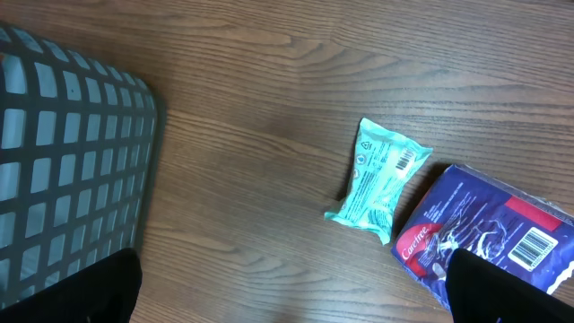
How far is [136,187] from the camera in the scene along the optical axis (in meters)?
0.350

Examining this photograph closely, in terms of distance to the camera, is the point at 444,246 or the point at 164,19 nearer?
the point at 444,246

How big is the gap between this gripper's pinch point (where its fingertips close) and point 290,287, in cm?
32.8

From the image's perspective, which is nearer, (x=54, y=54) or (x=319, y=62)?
(x=54, y=54)

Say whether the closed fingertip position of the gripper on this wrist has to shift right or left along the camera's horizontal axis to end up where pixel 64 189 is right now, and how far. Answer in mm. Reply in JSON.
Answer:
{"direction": "left", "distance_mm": 185}

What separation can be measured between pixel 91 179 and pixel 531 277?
390 mm

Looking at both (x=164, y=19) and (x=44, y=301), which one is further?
(x=164, y=19)

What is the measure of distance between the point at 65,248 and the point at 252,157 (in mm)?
214

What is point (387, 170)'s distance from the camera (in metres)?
0.327

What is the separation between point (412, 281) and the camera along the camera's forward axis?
0.364m

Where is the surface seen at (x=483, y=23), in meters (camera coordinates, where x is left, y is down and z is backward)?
(-0.216, -0.153, -0.317)

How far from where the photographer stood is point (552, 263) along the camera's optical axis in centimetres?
23.0

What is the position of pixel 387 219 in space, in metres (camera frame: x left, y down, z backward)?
(-0.114, 0.065, -0.335)

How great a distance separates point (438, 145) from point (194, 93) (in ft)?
1.027

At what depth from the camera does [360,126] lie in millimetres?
346

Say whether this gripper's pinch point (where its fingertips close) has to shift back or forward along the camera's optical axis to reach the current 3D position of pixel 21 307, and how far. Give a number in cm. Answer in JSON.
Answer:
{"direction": "back", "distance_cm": 3.4}

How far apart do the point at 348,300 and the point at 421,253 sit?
0.438 ft

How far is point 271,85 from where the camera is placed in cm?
36.8

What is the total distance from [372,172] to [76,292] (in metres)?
0.298

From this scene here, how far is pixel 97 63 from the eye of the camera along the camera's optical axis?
0.903 feet

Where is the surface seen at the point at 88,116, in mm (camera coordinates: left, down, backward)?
(170, -40, -245)

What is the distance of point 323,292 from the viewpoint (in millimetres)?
387

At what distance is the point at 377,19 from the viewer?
336mm

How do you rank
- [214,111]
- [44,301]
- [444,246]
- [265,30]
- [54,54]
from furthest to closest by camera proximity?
[214,111] > [265,30] > [444,246] > [54,54] > [44,301]

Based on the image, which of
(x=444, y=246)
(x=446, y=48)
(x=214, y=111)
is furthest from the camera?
(x=214, y=111)

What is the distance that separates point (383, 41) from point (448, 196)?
0.188 metres

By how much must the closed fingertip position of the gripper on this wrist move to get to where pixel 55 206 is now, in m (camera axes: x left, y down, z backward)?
(0.188, 0.002, -0.139)
